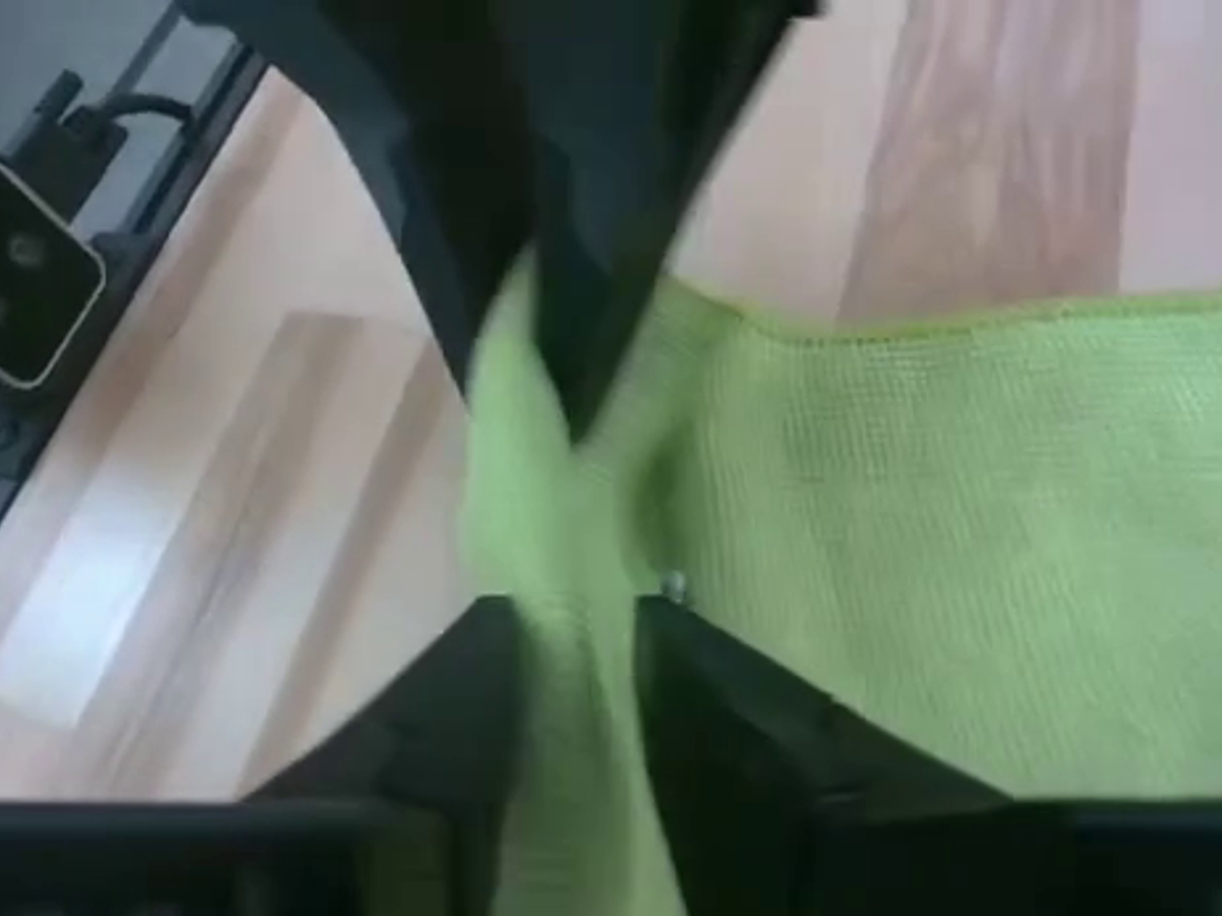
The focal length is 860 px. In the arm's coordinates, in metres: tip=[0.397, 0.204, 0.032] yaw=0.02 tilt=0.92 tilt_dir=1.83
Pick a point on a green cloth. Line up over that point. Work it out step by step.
Green cloth: at (988, 510)
Where the gripper would land: (573, 627)
Offset right in the image ~ 0.064 m
Offset up in the image ~ 0.030 m
Image right, in the arm's axes = (cos(yaw), sin(yaw)) = (cos(0.02), sin(0.02)) = (1.000, 0.020)
Image up, in the arm's axes = (-sin(yaw), cos(yaw)) = (-0.020, 1.000)
Move = offset right * image right + offset up * image up = 0.064 * (1.000, 0.020) + 0.030 * (-0.020, 1.000) = (0.063, 0.031) m
Goal = tip + move = (0.397, 0.204) + (0.063, 0.031) = (0.460, 0.235) m
Distance to move = sqrt(0.063**2 + 0.031**2) = 0.070 m
Lined up before the move (within 0.02 m)? 0.070 >= 0.02, so no
